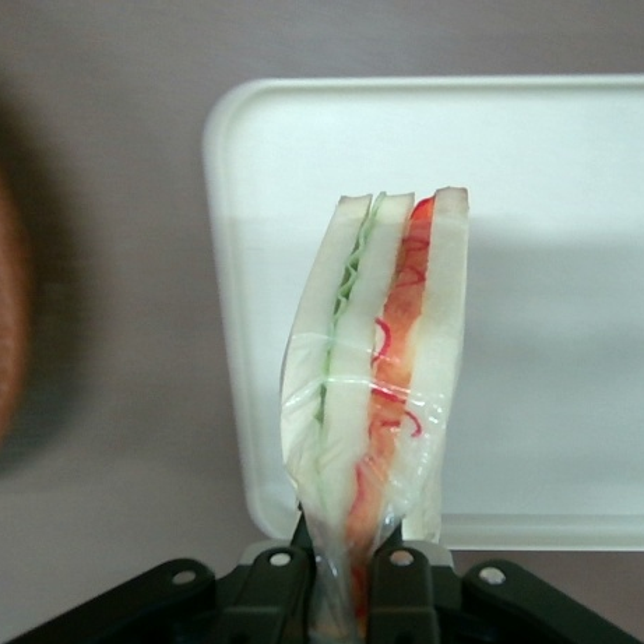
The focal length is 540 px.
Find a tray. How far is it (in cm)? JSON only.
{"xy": [619, 308], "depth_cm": 29.5}
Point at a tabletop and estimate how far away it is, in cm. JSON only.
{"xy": [101, 180], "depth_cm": 28.0}
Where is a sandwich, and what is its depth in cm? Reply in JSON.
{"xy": [375, 404], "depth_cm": 12.7}
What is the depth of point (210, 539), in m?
0.357
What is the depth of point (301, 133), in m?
0.269
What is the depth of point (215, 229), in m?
0.287
